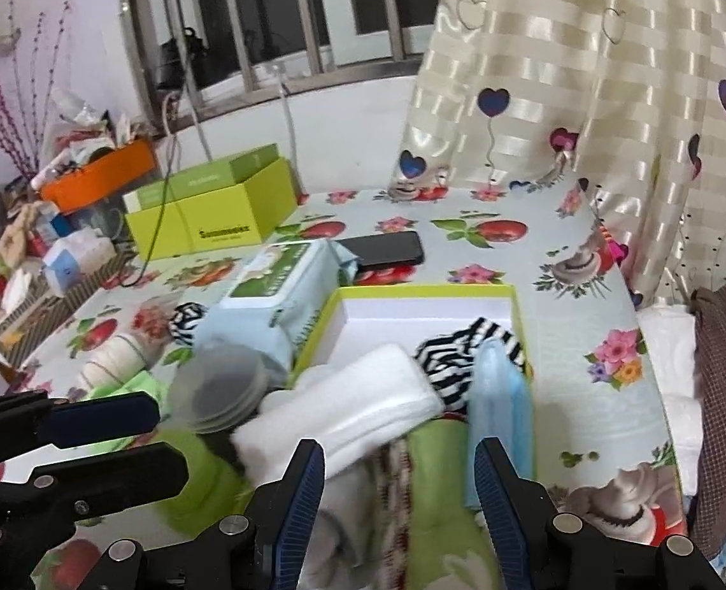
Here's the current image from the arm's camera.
**depth from camera for point (258,162)
Use millimeters. No need to be exact.**
567 mm

**depth from camera for point (358,303)
Use millimeters. No need to be exact.**
343 mm

**depth from camera for point (638,435)
Use millimeters. No need to be exact.**
186 mm

